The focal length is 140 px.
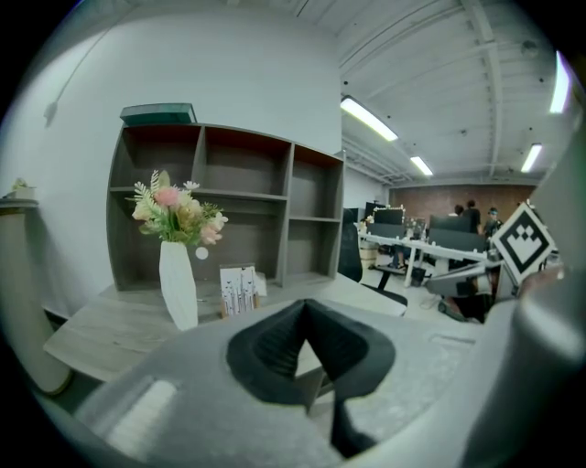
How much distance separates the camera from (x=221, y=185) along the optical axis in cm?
46.3

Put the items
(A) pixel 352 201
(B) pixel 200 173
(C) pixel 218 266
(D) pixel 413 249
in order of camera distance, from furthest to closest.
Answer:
(A) pixel 352 201, (D) pixel 413 249, (C) pixel 218 266, (B) pixel 200 173

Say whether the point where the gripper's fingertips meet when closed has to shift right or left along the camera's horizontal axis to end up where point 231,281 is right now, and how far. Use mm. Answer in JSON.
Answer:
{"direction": "left", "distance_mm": 181}

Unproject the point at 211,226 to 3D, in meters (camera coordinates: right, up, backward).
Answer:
(-0.189, 0.013, -0.271)

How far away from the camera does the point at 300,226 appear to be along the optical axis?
0.637 m

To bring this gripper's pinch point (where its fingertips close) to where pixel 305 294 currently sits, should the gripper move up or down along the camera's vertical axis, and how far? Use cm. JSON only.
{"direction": "down", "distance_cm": 16.7}

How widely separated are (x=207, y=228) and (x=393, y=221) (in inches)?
99.43

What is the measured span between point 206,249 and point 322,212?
1.767 ft

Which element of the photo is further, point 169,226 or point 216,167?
point 216,167

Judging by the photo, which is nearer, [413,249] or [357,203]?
[413,249]

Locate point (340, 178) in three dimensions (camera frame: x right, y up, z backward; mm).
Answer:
(184, 240, -579)

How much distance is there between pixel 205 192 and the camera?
347 mm

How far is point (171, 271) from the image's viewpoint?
20.9 centimetres

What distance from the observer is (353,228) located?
3.929 ft

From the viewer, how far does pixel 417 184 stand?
3437mm

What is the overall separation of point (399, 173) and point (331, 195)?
4097 mm

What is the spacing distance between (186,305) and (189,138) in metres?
0.528

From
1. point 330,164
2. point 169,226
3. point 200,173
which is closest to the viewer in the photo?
point 169,226

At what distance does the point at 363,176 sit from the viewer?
3896mm

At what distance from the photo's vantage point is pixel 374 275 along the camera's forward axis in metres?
2.297

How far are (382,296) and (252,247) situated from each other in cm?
54.3

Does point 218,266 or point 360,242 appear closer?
point 218,266

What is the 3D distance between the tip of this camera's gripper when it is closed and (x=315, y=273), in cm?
57.7

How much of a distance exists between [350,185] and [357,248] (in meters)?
3.142

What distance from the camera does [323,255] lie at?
67.1 cm

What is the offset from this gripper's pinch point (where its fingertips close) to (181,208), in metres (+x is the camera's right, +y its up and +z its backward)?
(-0.226, 0.097, -0.101)

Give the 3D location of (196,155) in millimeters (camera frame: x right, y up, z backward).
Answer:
(-297, 223, -317)
